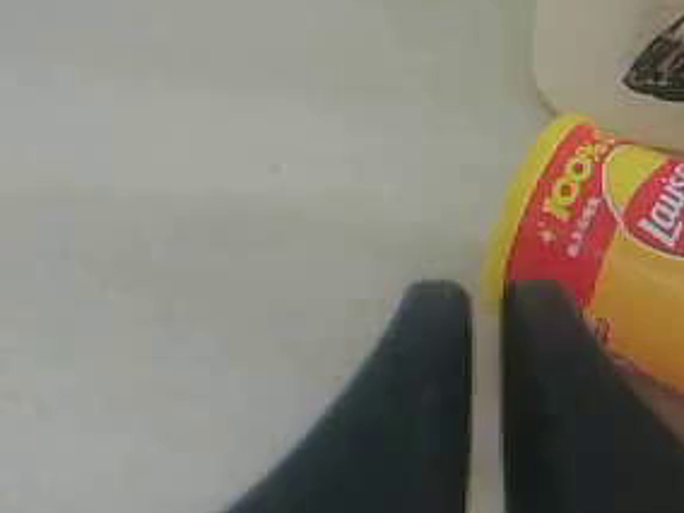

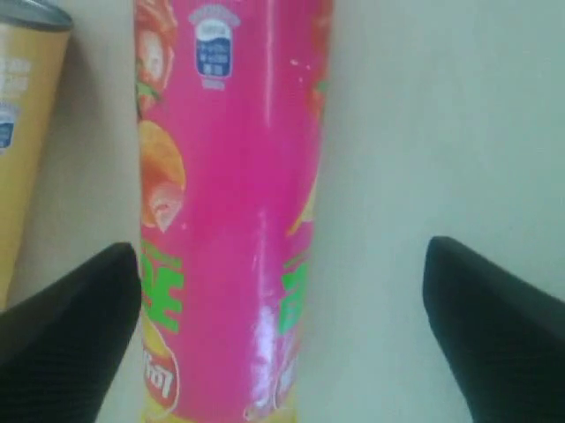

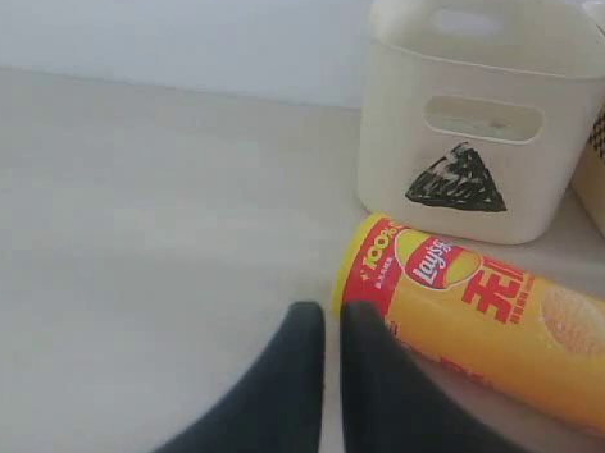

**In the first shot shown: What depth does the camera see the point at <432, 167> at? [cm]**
Roughly 47.9 centimetres.

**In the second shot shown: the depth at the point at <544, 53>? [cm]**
Roughly 17.7 centimetres.

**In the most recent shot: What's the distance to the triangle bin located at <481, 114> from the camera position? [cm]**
Roughly 52.4 centimetres.

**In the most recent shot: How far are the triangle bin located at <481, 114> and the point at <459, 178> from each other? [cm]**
Roughly 9.7 centimetres.

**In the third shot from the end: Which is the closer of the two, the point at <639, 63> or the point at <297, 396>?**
The point at <297, 396>.

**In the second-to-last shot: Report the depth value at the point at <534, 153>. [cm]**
Roughly 18.8 centimetres.

